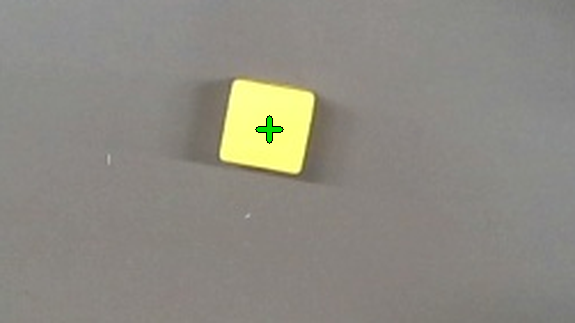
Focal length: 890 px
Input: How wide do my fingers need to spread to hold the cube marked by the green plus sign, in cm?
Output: 5.1 centimetres
